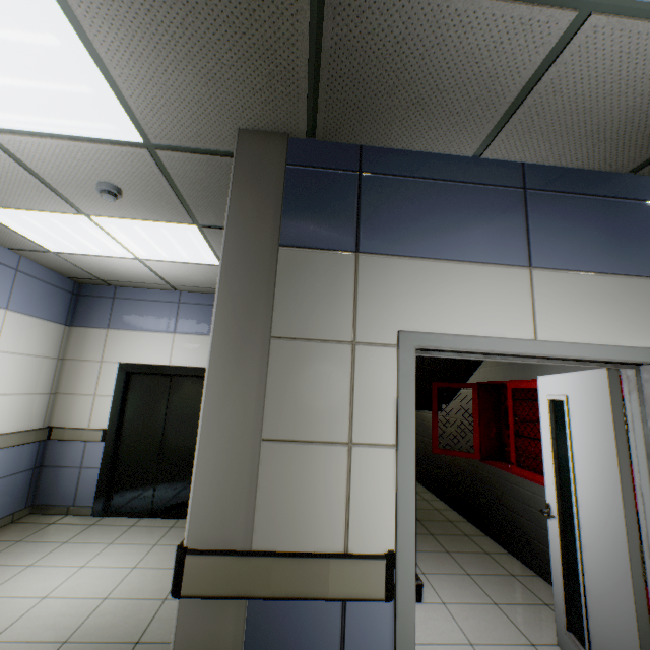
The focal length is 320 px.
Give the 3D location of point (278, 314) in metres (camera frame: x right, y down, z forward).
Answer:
(-0.24, -0.06, 1.69)

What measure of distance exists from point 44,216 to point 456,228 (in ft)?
11.7

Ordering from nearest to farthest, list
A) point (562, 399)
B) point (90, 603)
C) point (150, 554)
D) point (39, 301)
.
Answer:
point (562, 399)
point (90, 603)
point (150, 554)
point (39, 301)

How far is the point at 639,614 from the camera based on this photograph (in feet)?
5.76

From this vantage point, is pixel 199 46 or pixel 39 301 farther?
pixel 39 301

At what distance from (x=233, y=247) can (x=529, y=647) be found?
12.0 ft

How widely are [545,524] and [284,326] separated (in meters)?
3.86

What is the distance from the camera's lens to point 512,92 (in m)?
1.55

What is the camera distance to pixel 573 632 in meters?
2.37

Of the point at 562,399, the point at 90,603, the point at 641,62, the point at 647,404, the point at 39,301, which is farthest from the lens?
the point at 39,301

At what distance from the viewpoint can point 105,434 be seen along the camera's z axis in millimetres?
4668

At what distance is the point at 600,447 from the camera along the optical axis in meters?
2.06

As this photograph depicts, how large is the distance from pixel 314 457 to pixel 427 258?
121 centimetres

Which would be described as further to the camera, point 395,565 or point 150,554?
point 150,554

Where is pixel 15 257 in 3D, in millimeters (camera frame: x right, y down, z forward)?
(-3760, -821, 3951)

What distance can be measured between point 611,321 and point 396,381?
1.29 metres

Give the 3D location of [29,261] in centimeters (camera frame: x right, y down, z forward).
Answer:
(-377, -81, 416)

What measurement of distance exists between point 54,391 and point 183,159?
4.47 metres

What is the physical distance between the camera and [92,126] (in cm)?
190

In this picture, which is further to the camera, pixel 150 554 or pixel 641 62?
pixel 150 554

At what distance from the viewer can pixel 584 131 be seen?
174 cm

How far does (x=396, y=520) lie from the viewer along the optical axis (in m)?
1.51

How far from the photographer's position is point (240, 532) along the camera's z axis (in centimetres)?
145
